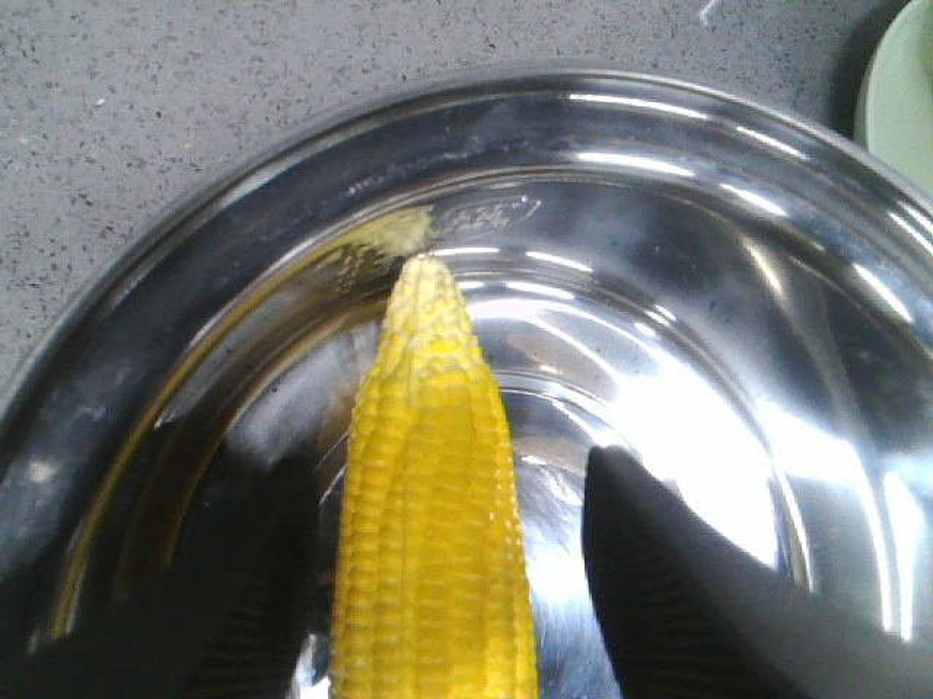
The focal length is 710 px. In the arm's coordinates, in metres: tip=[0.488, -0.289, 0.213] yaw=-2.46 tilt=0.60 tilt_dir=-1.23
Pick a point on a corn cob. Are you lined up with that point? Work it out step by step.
Corn cob: at (432, 605)
Where the gripper would land if lowered vertically: (408, 487)
Error right in the picture ≈ 0.005 m
Error up in the picture ≈ -0.024 m
Picture right, in the arm's axes = (cos(yaw), sin(yaw)) = (cos(-2.46), sin(-2.46)) = (-0.777, -0.630)
Picture up, in the arm's axes = (-sin(yaw), cos(yaw)) = (0.630, -0.777)
Move = error right · picture right + error up · picture up = 0.005 · (-0.777, -0.630) + (-0.024) · (0.630, -0.777) = (-0.019, 0.015) m
Goal = tip + move = (0.488, -0.289) + (-0.019, 0.015) = (0.469, -0.274) m
Length of the move = √((-0.019)² + 0.015²) = 0.024 m
Lined up (within 0.02 m)? 0.024 ≥ 0.02, so no
